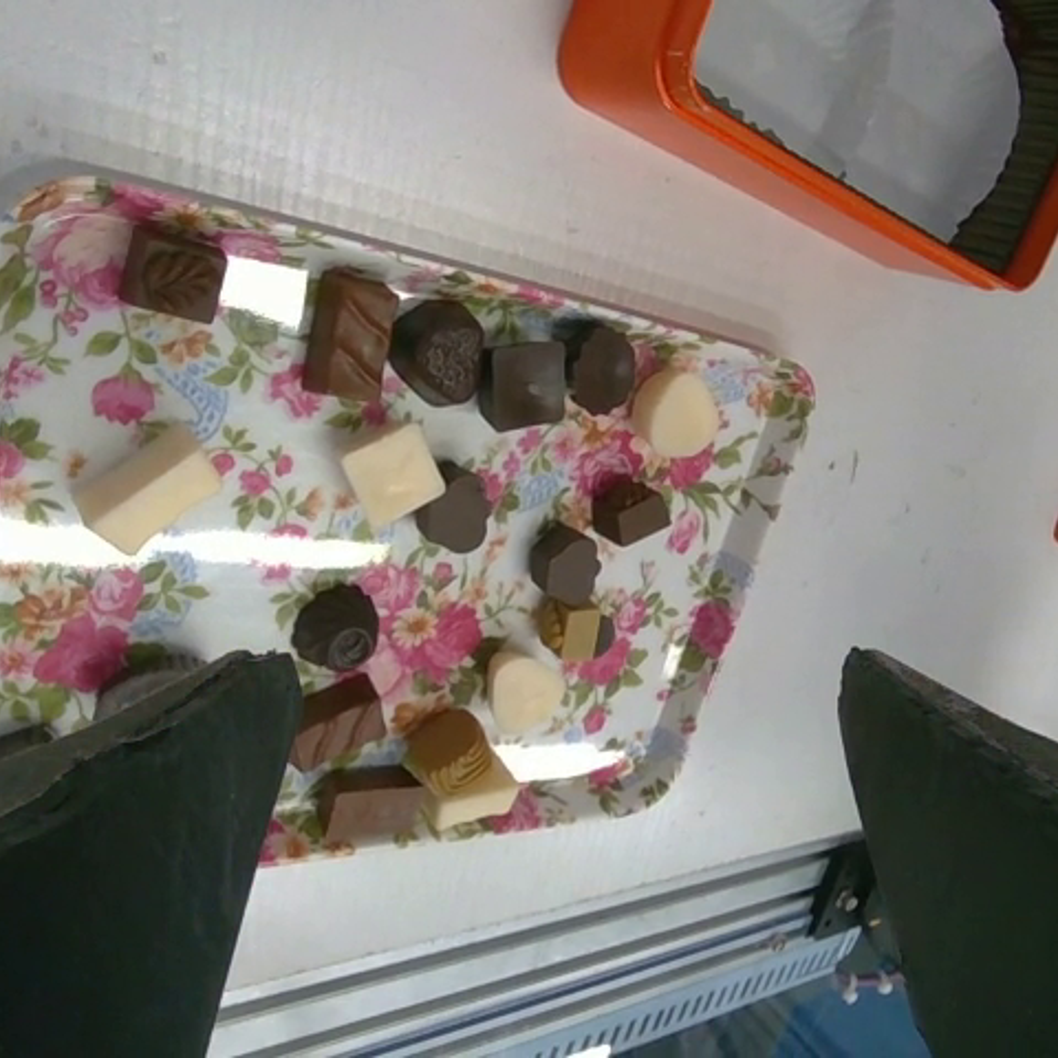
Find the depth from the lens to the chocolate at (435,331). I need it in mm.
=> 288 mm
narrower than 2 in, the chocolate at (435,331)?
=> Yes
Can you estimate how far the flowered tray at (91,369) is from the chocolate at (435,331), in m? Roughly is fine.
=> 0.10 m
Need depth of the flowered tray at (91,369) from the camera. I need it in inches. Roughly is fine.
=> 10 in
